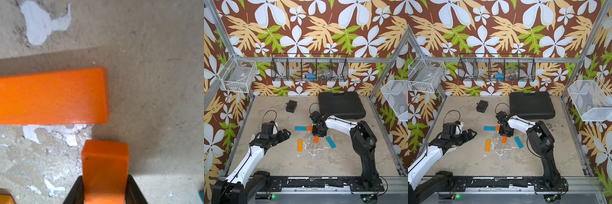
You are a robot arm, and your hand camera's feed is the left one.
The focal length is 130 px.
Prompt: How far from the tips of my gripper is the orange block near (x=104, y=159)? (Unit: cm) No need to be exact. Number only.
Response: 3

